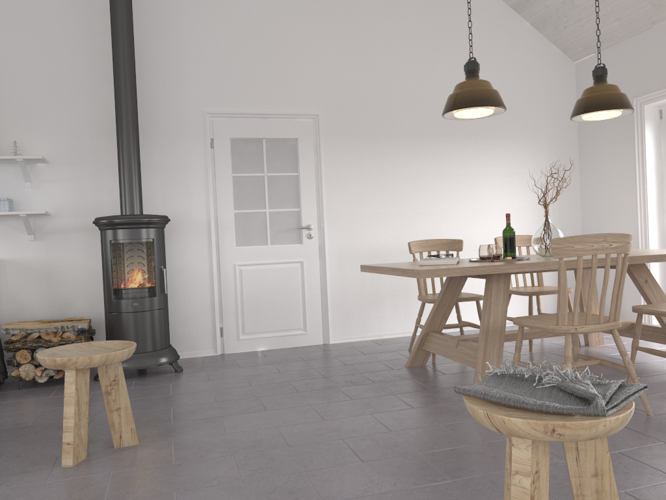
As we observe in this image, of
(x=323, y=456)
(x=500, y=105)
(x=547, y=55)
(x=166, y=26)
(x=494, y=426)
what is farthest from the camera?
(x=547, y=55)

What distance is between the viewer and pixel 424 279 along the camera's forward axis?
15.3 ft

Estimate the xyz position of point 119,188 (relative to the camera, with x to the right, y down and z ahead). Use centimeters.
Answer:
(-160, -46, 433)

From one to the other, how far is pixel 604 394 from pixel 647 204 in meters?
4.28

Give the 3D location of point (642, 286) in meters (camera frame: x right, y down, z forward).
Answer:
(2.01, 0.23, 3.75)

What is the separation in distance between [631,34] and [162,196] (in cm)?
438

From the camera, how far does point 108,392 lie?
2.70 metres

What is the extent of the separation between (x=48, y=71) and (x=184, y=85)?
1042mm

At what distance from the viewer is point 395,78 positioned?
5379mm

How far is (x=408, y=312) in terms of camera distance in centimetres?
542

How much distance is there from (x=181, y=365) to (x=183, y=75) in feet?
7.87

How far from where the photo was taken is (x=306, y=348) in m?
5.02

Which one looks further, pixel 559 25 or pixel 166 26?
pixel 559 25

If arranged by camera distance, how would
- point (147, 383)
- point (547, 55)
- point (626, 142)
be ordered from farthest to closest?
point (547, 55) > point (626, 142) > point (147, 383)

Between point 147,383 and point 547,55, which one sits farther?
point 547,55

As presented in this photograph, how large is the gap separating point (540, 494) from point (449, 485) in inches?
28.4

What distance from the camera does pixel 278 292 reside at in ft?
16.7

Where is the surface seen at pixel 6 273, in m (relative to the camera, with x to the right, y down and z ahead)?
(-2.54, 0.18, 4.48)

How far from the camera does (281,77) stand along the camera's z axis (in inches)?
200

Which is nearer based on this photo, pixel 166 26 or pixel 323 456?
pixel 323 456

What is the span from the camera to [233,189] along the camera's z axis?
4989mm

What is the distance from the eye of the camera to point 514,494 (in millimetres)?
1458

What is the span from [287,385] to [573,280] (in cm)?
356
